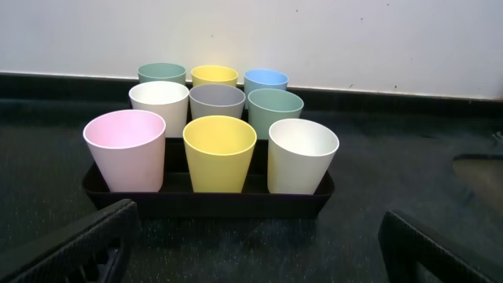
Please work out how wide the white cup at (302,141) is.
7.0 cm
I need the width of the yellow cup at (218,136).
6.6 cm
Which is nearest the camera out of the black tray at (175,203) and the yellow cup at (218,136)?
the black tray
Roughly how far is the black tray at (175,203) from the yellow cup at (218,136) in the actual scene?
9.3 cm
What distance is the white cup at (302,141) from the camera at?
32.9 cm
